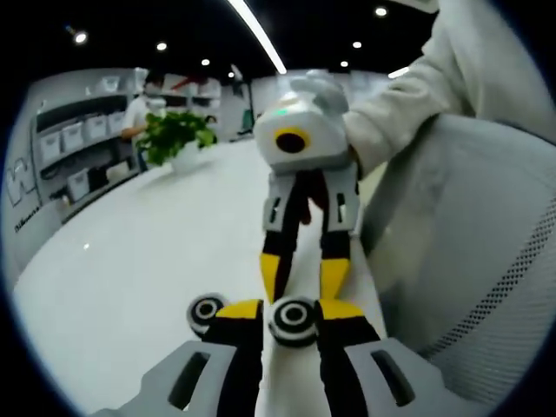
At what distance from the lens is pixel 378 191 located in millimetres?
239

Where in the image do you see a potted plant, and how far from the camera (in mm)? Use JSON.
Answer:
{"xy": [174, 140], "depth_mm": 597}

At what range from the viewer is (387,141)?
0.182 metres

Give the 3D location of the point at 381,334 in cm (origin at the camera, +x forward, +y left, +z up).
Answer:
(11.2, -8.1, -10.1)

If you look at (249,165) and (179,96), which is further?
(179,96)

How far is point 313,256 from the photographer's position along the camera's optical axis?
0.694 ft

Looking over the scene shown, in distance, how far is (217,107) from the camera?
12.908 feet

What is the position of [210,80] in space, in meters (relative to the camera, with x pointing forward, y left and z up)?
(3.388, 1.783, 3.244)

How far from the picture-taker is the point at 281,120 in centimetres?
12.1

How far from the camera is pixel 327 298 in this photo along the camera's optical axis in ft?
0.419

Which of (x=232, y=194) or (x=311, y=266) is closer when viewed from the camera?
(x=311, y=266)

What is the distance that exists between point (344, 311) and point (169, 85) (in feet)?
13.788

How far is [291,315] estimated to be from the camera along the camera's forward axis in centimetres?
12.4

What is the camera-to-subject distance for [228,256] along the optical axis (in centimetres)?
22.0

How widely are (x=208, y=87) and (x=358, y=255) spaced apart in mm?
4704

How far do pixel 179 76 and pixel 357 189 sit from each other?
14.454 feet

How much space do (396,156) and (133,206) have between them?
0.655 meters

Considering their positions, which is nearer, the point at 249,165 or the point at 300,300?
the point at 300,300
